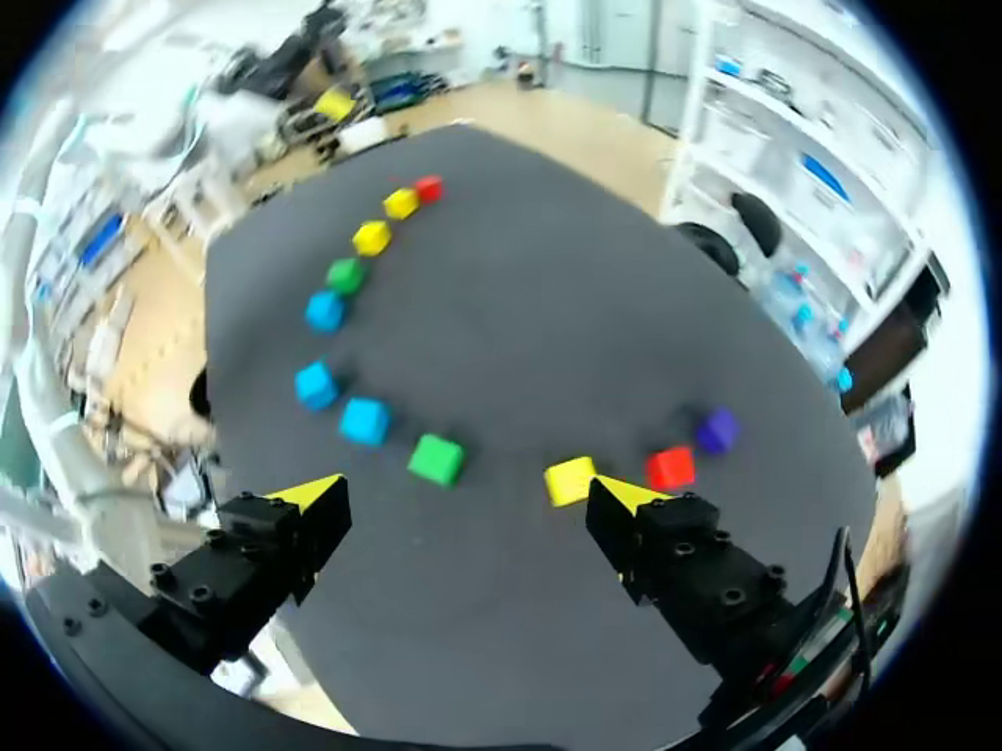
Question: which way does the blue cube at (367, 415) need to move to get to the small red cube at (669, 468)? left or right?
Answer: Right

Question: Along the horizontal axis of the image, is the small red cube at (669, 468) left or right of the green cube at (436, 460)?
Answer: Right

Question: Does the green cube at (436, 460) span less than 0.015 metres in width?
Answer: No

